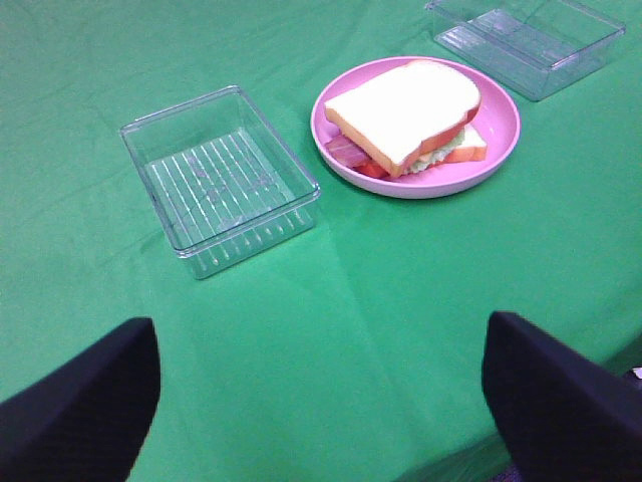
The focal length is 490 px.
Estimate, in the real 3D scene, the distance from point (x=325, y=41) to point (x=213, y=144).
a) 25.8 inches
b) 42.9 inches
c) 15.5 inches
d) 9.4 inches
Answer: d
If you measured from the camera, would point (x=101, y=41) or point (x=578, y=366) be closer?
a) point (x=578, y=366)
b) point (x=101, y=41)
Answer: a
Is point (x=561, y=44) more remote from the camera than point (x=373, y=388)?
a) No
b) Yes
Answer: b
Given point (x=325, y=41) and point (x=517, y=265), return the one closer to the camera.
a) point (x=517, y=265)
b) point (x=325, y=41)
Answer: a
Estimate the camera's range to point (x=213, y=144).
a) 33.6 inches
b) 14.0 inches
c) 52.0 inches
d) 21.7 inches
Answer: d
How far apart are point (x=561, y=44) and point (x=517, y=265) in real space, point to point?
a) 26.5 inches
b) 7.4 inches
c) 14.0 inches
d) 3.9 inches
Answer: c
